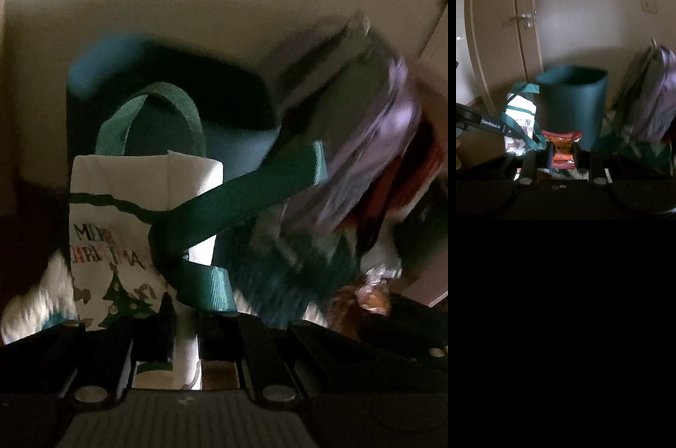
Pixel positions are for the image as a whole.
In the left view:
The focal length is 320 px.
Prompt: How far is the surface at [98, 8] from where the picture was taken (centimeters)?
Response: It's about 52.6 cm away.

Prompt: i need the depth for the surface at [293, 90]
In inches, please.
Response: I'd say 21.1 in.

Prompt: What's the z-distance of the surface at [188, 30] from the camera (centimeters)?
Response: That's 59.6 cm.

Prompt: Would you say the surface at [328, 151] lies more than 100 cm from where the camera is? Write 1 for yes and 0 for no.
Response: 0

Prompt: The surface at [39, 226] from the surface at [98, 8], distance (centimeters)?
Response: 61.1 cm or so.

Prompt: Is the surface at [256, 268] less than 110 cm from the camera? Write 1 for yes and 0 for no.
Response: 1

